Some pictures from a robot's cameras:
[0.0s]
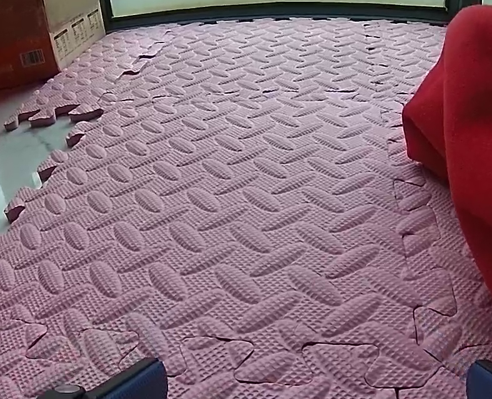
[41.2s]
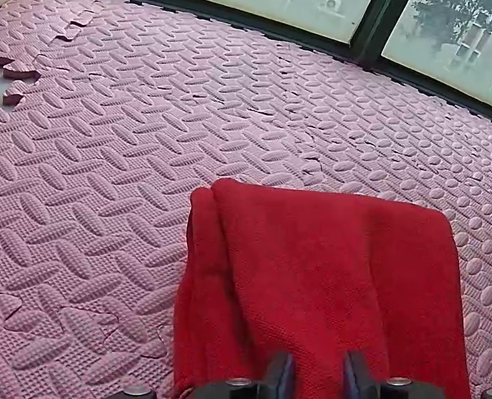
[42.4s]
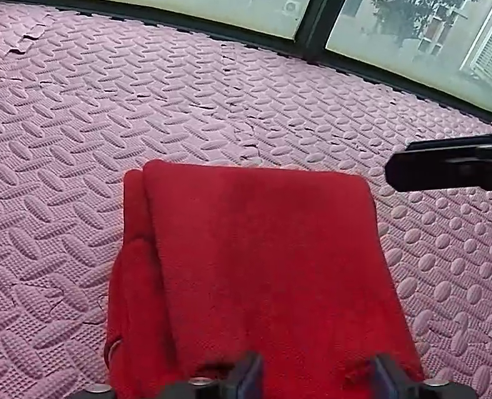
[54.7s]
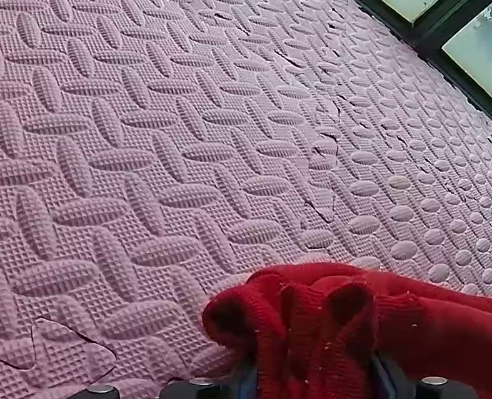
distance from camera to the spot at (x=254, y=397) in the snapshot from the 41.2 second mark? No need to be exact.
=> 0.10 meters
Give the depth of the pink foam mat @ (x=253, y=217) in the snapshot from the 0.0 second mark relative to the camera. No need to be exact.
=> 0.28 meters
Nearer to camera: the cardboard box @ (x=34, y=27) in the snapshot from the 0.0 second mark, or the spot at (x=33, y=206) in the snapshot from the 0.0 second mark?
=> The spot at (x=33, y=206) in the snapshot from the 0.0 second mark
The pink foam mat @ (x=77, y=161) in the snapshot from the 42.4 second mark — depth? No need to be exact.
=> 0.37 meters
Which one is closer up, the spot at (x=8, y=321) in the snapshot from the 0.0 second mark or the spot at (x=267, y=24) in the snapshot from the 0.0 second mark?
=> The spot at (x=8, y=321) in the snapshot from the 0.0 second mark
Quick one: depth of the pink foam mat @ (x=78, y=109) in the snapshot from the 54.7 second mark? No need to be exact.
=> 0.23 meters
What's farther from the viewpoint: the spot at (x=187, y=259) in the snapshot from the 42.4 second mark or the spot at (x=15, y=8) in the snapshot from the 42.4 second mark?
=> The spot at (x=15, y=8) in the snapshot from the 42.4 second mark
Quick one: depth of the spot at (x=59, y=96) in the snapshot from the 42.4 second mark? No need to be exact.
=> 0.45 meters
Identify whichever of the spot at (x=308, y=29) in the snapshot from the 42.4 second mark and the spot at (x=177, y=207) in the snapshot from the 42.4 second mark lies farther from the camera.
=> The spot at (x=308, y=29) in the snapshot from the 42.4 second mark
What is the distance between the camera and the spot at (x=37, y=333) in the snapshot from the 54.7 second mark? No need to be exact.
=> 0.15 meters
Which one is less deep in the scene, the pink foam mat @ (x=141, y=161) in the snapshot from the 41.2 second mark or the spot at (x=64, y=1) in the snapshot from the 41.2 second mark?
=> The pink foam mat @ (x=141, y=161) in the snapshot from the 41.2 second mark
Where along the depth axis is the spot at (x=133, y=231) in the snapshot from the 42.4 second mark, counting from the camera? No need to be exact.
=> 0.25 meters
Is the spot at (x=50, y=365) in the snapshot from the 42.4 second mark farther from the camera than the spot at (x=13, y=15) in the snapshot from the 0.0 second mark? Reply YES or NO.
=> NO
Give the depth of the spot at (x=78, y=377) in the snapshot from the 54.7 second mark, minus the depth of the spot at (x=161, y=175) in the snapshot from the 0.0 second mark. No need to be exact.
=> -0.18 meters
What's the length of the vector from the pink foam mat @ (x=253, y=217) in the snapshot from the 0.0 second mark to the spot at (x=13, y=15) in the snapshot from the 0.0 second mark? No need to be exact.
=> 0.50 meters
